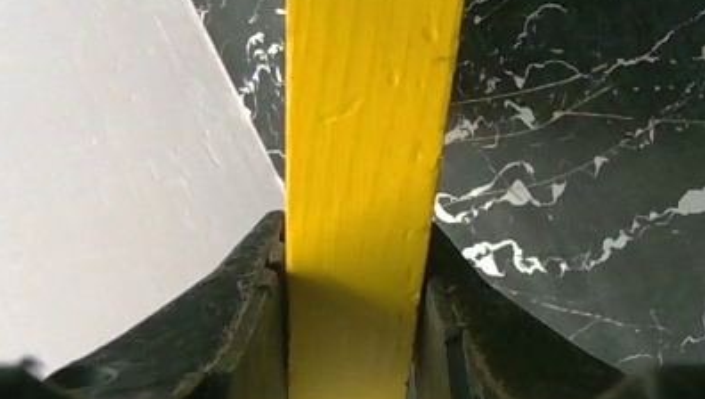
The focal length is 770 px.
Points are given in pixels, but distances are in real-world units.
The point at [63, 32] and the point at [330, 16] sit about 581 mm from each other.
The estimated depth of the point at [27, 319] from the camera is 546 mm.
The range from the camera to the point at [38, 50] is 601 mm.
Measured from the camera, the closer of the point at [63, 32] and the point at [428, 344] is the point at [428, 344].
